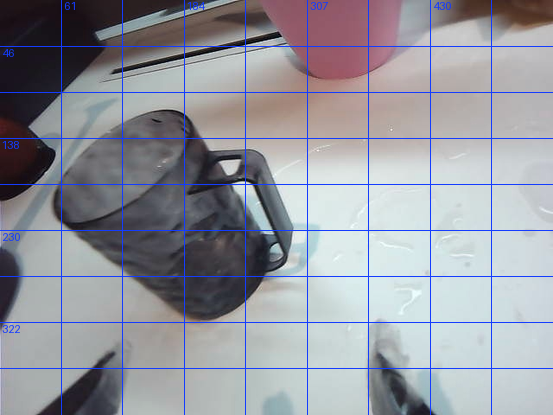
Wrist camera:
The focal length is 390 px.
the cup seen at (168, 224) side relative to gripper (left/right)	Left
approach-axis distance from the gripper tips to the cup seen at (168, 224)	8.2cm
